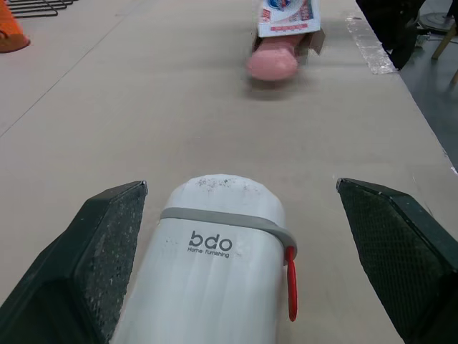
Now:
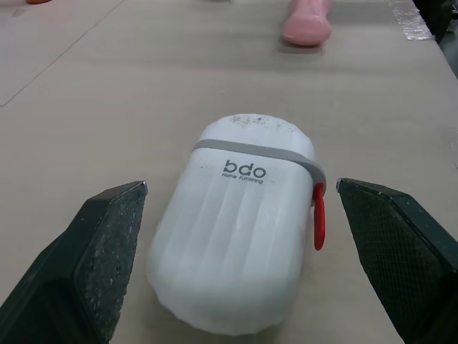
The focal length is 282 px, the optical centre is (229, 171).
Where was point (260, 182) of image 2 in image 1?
[227, 256]
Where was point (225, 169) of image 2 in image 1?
[191, 242]
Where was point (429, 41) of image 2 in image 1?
[393, 75]
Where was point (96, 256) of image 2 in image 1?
on the gripper
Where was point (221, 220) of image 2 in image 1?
[187, 305]
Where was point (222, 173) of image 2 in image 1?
[187, 247]
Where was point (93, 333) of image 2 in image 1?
on the gripper
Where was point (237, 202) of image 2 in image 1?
[204, 282]
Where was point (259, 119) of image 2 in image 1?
[225, 181]
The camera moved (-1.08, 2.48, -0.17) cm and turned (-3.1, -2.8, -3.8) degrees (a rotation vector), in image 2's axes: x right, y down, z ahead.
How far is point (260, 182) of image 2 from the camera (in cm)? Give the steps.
In image 1: (227, 256)
Lens distortion: small
Corrected for the turn = (227, 256) rotated by (3.1, 2.8, 3.8) degrees = (236, 240)
Parallax in y = 240 − 182 = 58 px
Pixels from centre = 240 − 171 = 69 px
Depth = (focal length × move down − pixels from centre × move ahead) ÷ parallax = (282 × 2.48 − 69 × (-0.17)) ÷ 58 = (699.36 − (-11.73)) ÷ 58 = 711.09 ÷ 58 = 12.3 cm
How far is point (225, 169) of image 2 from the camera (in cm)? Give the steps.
In image 1: (191, 242)
Lens distortion: small
Corrected for the turn = (191, 242) rotated by (3.1, 2.8, 3.8) degrees = (201, 223)
Parallax in y = 223 − 169 = 54 px
Pixels from centre = 223 − 171 = 52 px
Depth = (focal length × move down − pixels from centre × move ahead) ÷ parallax = (282 × 2.48 − 52 × (-0.17)) ÷ 54 = (699.36 − (-8.84)) ÷ 54 = 708.2 ÷ 54 = 13.1 cm
